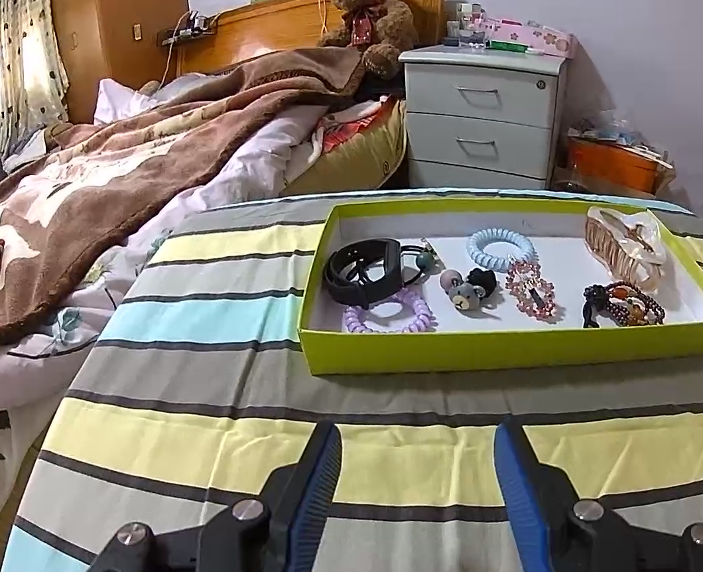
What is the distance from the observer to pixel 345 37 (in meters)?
1.12

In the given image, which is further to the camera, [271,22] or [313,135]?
[271,22]

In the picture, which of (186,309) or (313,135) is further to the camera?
(313,135)

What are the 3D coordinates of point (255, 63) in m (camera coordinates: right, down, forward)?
(-0.322, -0.694, 1.118)

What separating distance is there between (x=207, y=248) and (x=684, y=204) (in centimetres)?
152.2

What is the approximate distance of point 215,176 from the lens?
70.6 cm

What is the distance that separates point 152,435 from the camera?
21.1 centimetres

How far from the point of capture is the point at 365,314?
264mm

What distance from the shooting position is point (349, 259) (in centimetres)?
30.6

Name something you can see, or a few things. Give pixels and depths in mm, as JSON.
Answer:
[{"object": "smooth cardboard tray", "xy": [509, 347], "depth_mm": 204}]

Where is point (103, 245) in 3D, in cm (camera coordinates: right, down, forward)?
(-37.2, -6.7, 52.8)

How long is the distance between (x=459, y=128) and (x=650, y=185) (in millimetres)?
622

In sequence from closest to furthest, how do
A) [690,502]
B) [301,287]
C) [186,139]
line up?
[690,502] < [301,287] < [186,139]

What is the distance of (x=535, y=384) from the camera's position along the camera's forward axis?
0.678ft

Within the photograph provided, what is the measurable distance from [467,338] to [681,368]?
15.0cm

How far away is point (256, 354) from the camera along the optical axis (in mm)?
253

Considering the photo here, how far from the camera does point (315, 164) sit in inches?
34.17

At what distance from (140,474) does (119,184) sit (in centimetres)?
75.8
